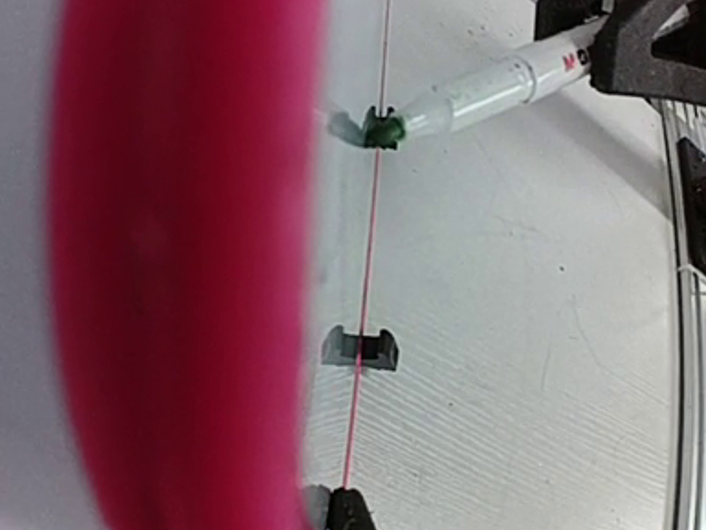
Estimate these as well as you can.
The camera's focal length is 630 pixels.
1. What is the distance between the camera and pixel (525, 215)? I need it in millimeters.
476
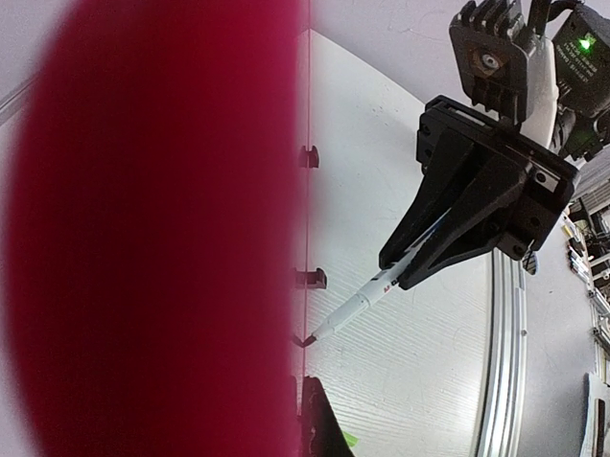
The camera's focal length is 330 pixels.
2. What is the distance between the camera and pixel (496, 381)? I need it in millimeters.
381
